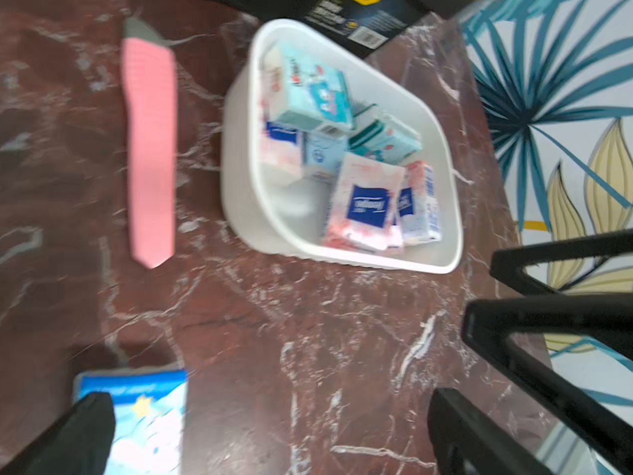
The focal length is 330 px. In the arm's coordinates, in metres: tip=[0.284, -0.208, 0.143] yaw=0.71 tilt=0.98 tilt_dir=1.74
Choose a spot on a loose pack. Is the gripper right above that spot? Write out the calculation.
Loose pack: pixel (144, 439)
Going straight down, the gripper lands at: (149, 372)
Error right in the picture ~ 0.001 m
Error up in the picture ~ -0.028 m
Picture right, in the arm's axes = (cos(yaw), sin(yaw)) = (cos(0.71), sin(0.71)) = (0.758, 0.652)
Picture up, in the arm's axes = (-sin(yaw), cos(yaw)) = (-0.652, 0.758)
Move = error right * picture right + error up * picture up = 0.001 * (0.758, 0.652) + (-0.028) * (-0.652, 0.758) = (0.019, -0.021) m
Goal = tip + move = (0.284, -0.208) + (0.019, -0.021) = (0.303, -0.229) m
Length of the move = sqrt(0.019**2 + (-0.021)**2) = 0.028 m
Lined up (within 0.02 m)? 0.028 >= 0.02, so no
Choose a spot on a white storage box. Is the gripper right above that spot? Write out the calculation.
White storage box: pixel (239, 124)
Going straight down, the gripper lands at: (149, 372)
Error right in the picture ~ 0.034 m
Error up in the picture ~ 0.137 m
Picture right, in the arm's axes = (cos(yaw), sin(yaw)) = (cos(0.71), sin(0.71)) = (0.758, 0.652)
Picture up, in the arm's axes = (-sin(yaw), cos(yaw)) = (-0.652, 0.758)
Move = error right * picture right + error up * picture up = 0.034 * (0.758, 0.652) + 0.137 * (-0.652, 0.758) = (-0.064, 0.126) m
Goal = tip + move = (0.284, -0.208) + (-0.064, 0.126) = (0.220, -0.082) m
Length of the move = sqrt((-0.064)**2 + 0.126**2) = 0.141 m
Lined up (within 0.02 m)? 0.141 >= 0.02, so no
